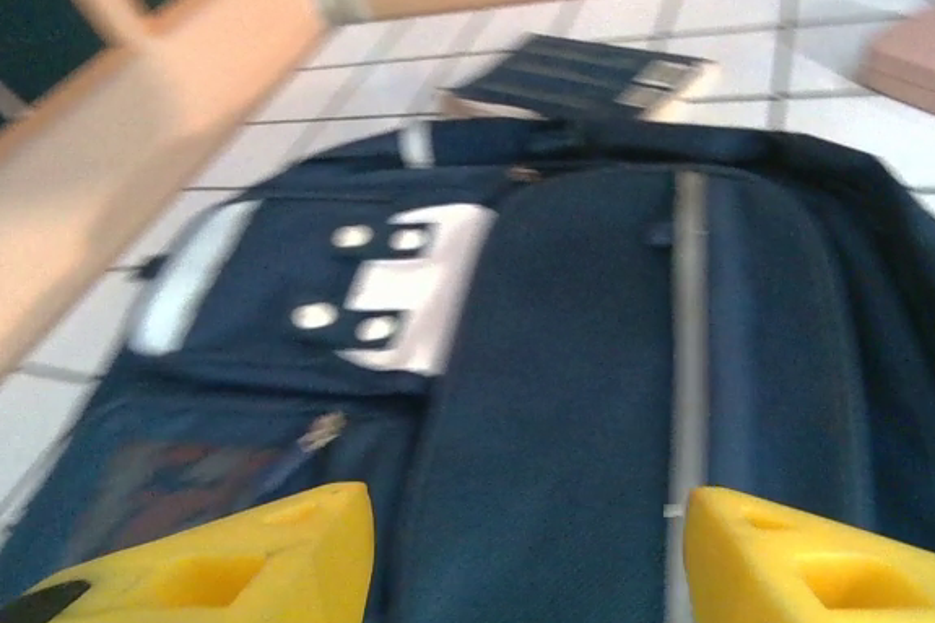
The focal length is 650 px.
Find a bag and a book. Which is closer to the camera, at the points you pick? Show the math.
Bag: at (558, 327), depth ≈ 28.2 cm
Book: at (555, 75), depth ≈ 52.3 cm
Depths: 28.2 < 52.3
Closer: bag
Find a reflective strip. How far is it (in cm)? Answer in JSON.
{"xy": [171, 303], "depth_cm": 34.7}
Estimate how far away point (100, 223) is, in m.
0.551
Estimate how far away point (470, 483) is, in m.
0.244
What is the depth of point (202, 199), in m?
0.564
